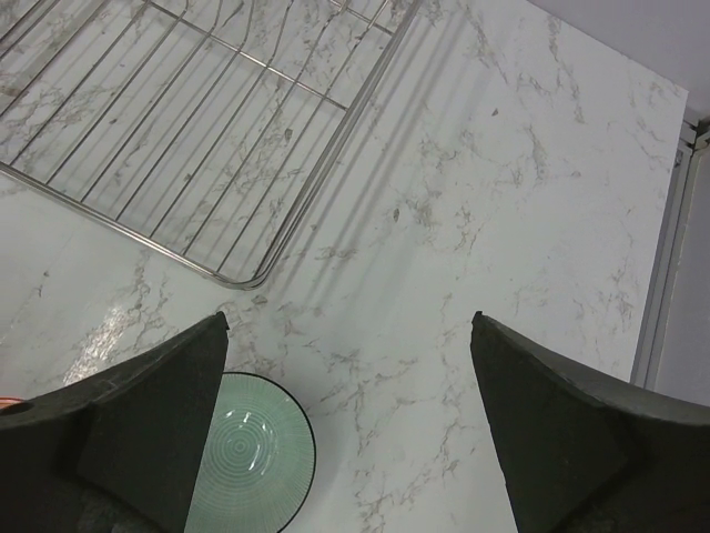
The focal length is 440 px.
Operator: moving the gripper right: does that increase its distance from the dish rack at (191, 122)?
Robot: Yes
Operator: State whether the green bowl at (257, 466) appears to the left or right of the gripper in the photo.
Robot: Left
